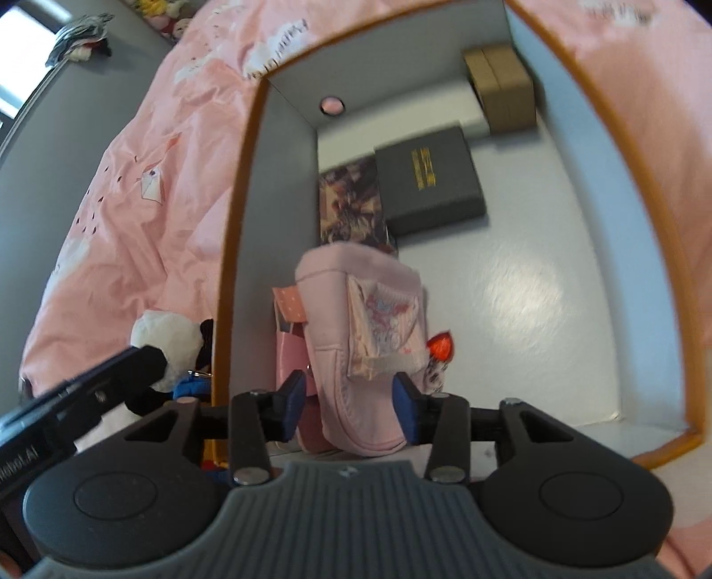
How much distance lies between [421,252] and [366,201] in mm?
61

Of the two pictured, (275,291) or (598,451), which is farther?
(275,291)

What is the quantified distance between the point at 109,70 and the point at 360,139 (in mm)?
1856

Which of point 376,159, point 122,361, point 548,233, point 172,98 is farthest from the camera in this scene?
point 172,98

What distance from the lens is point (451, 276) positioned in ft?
0.767

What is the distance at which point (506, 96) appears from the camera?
0.196m

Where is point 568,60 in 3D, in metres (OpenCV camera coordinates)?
(0.116, -0.128, 0.113)

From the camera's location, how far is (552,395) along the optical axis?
181 millimetres

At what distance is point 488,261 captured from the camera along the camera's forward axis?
224mm

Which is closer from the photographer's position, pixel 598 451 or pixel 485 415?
pixel 598 451

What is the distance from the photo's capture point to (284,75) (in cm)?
23.6

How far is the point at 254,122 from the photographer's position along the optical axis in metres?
0.219

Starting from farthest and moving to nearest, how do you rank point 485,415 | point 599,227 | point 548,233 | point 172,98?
point 172,98 → point 548,233 → point 599,227 → point 485,415

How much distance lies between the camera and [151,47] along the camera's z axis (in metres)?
1.293

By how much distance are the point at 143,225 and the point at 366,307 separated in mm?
378

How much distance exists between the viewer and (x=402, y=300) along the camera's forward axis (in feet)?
0.613

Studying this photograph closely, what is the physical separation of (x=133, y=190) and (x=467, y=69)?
478mm

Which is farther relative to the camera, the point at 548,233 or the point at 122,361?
the point at 548,233

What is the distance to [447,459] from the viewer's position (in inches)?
2.42

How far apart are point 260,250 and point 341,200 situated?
97mm

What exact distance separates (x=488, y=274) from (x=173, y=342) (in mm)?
257

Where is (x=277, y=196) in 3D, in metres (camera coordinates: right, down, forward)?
(-0.053, -0.076, 0.234)

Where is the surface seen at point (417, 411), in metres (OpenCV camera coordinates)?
(0.021, 0.034, 0.097)
